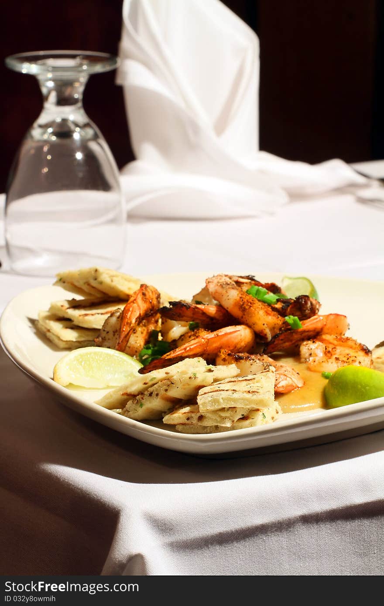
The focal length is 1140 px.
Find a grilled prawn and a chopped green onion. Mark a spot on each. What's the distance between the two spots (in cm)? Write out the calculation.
Grilled prawn: pixel (334, 353), depth: about 64.3 cm
Chopped green onion: pixel (264, 294), depth: about 69.4 cm
Gap in the image plane: about 4.9 cm
Depth gap = 69.4 - 64.3 = 5.1 cm
Total distance = sqrt(gap in the image plane^2 + depth gap^2) = sqrt(4.9^2 + 5.1^2) = 7.1 cm
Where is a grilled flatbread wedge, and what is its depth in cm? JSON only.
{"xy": [164, 388], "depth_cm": 56.2}
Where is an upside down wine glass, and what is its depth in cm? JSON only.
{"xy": [63, 175], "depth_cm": 97.9}
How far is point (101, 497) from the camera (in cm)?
54.1
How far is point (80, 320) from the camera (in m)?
0.692
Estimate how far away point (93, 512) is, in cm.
54.3
